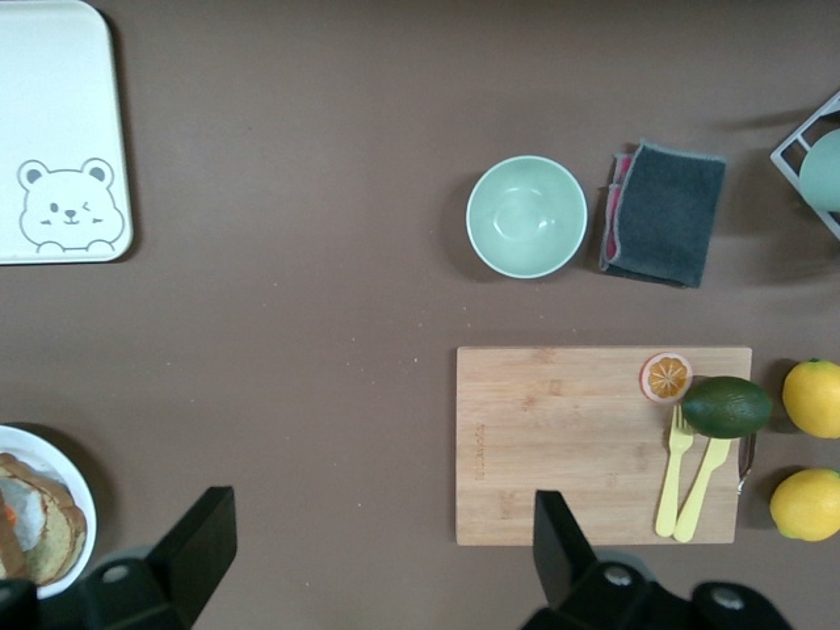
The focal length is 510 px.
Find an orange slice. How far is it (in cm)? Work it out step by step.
Location: (666, 373)
Endpoints: (666, 352), (666, 403)
Span in pixels = 403 - 352 = 51 px
Physical span ~ 5.8 cm
Depth = focal length * physical span / span in pixels = 510 * 5.8 / 51 = 58.0 cm
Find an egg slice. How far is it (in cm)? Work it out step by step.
Location: (21, 498)
Endpoints: (17, 479), (35, 543)
Span in pixels = sqrt((35 - 17)**2 + (543 - 479)**2) = 66 px
Physical span ~ 7.7 cm
Depth = focal length * physical span / span in pixels = 510 * 7.7 / 66 = 59.5 cm
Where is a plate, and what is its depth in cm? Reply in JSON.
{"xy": [28, 446], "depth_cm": 57.3}
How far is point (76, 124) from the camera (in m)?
0.545
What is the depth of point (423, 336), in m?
0.579
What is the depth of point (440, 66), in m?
0.537
